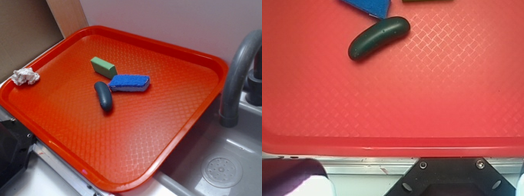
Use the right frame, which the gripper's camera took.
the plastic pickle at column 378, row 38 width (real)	24 mm.
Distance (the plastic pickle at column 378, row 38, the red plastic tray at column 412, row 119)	94 mm.
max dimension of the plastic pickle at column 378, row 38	70 mm.
